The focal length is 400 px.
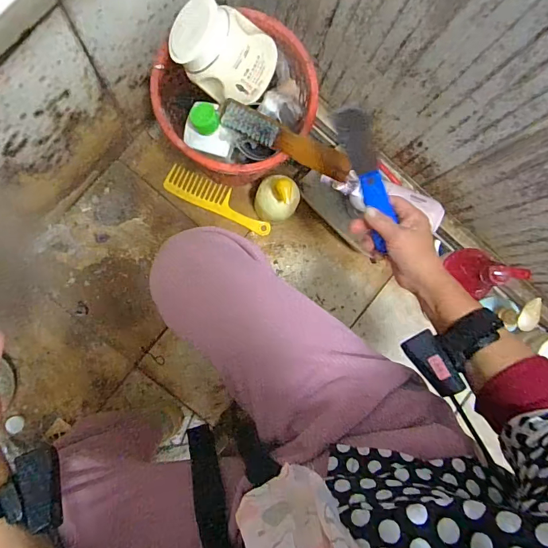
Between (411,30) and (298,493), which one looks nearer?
(298,493)

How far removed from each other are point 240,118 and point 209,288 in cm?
28.8

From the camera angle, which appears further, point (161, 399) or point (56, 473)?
point (161, 399)

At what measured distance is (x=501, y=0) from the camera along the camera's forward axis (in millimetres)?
435

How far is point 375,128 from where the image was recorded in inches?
29.93

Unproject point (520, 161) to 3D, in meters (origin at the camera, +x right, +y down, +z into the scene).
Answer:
(0.369, -0.169, 0.596)

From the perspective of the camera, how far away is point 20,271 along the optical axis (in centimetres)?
75.8

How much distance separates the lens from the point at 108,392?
31.79 inches

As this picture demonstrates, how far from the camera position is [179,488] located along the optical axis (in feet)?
1.518

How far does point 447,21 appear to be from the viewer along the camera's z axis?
1.635 ft

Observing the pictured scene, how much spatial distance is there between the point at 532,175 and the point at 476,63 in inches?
7.80

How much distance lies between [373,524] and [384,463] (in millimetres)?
134

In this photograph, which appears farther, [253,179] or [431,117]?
[253,179]

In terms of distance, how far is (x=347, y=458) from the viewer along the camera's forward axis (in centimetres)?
36.8

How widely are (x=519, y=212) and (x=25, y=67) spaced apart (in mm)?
768

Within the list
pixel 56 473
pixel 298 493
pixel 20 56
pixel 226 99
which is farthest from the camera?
pixel 226 99

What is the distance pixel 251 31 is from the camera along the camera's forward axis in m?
0.566

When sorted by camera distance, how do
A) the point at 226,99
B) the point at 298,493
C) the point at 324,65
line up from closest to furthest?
the point at 298,493
the point at 226,99
the point at 324,65

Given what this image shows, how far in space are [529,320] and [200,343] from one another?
0.510 metres

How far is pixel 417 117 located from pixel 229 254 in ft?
1.456

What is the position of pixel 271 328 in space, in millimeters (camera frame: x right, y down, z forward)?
(-3, 58, 424)

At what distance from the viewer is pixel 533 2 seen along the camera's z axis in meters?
0.416

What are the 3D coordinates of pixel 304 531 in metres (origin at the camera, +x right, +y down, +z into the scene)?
(0.019, 0.158, 0.245)
